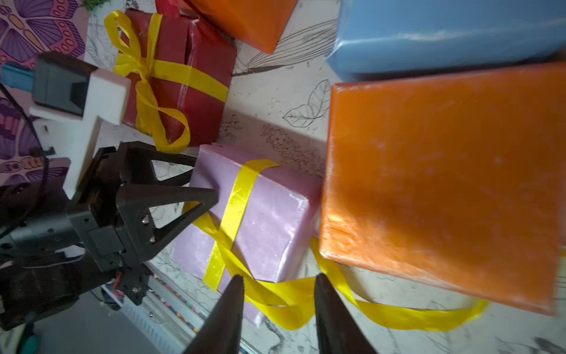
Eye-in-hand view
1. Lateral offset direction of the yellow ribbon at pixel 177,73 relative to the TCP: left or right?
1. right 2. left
2
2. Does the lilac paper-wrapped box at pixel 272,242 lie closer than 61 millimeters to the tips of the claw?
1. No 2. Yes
1
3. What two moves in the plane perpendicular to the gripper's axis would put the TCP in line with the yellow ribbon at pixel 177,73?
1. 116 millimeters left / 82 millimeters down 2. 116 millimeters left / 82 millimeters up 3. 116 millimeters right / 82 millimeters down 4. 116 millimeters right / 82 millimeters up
2
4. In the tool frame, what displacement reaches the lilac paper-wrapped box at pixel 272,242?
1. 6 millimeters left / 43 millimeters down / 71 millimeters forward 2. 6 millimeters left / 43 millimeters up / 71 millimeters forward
1
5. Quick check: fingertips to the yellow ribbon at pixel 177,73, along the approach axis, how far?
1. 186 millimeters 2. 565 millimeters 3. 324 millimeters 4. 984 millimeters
1
